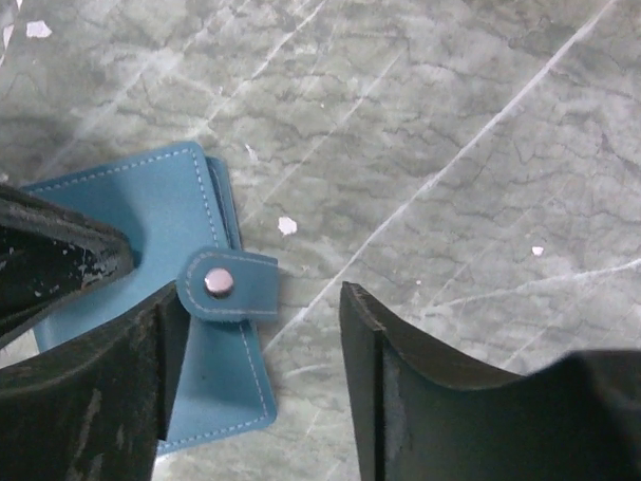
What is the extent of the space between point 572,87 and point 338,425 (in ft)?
0.518

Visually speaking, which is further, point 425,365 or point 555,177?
point 555,177

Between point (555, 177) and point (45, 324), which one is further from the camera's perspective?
point (555, 177)

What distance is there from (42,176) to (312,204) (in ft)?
0.326

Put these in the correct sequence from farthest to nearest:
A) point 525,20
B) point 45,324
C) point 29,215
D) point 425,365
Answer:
point 525,20 > point 45,324 > point 29,215 > point 425,365

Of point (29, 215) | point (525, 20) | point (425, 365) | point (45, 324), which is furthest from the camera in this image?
point (525, 20)

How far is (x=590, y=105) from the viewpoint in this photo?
7.13 inches

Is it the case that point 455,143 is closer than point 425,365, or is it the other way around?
point 425,365

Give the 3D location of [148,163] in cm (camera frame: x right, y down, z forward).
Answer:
(-5.9, -2.6, 15.2)

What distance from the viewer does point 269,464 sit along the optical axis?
0.598 ft

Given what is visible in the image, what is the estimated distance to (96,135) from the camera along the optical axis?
0.159m

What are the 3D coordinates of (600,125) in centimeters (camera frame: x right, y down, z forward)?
(10.6, -4.4, 18.2)

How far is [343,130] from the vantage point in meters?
0.170

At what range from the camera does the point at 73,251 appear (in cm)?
13.2

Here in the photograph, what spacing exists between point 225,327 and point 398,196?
0.263 ft

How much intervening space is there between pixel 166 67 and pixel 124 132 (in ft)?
0.092

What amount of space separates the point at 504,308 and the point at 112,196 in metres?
0.153

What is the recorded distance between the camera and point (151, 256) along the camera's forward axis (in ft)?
0.508

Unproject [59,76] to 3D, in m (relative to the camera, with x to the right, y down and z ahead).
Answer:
(-0.093, -0.059, 0.155)

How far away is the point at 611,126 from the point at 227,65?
14.7 centimetres

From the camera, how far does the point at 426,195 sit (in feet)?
0.581

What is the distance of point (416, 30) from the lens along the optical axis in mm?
169

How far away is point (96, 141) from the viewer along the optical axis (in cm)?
15.9
